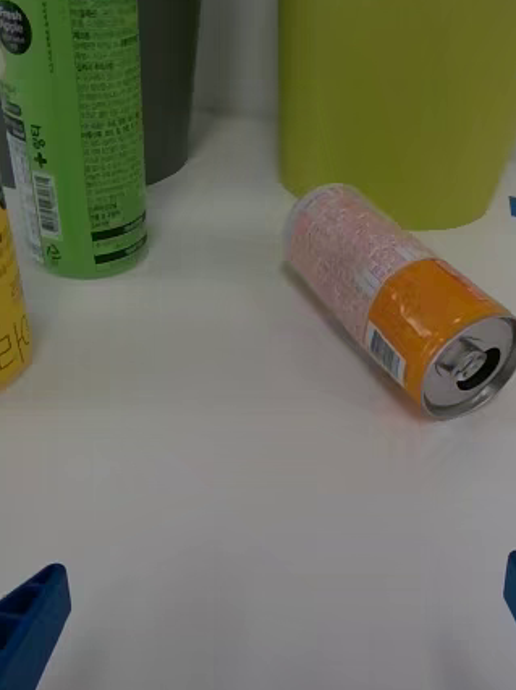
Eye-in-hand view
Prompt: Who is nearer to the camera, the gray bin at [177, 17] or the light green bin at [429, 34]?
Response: the light green bin

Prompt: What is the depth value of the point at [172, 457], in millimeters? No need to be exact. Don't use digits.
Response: two hundred forty millimetres

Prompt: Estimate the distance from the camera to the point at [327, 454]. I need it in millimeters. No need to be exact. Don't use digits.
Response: two hundred forty-seven millimetres

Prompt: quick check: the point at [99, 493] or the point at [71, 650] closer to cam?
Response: the point at [71, 650]

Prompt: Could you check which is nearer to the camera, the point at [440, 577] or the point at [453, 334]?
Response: the point at [440, 577]

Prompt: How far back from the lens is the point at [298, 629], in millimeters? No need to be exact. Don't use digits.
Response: one hundred eighty-six millimetres

